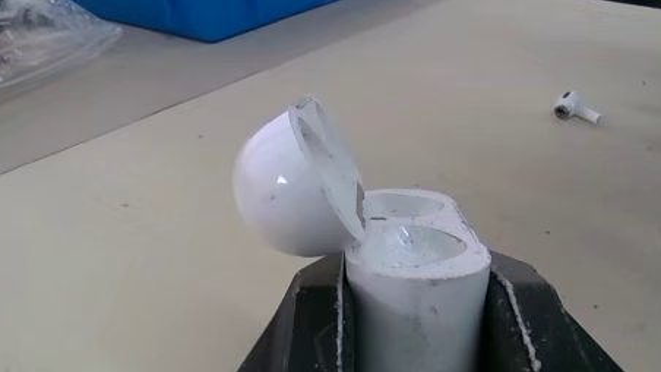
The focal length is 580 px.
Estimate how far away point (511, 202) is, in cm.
25.3
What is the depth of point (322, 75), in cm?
39.1
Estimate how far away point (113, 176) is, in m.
0.269
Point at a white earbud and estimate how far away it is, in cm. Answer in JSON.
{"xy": [569, 107], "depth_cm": 32.8}
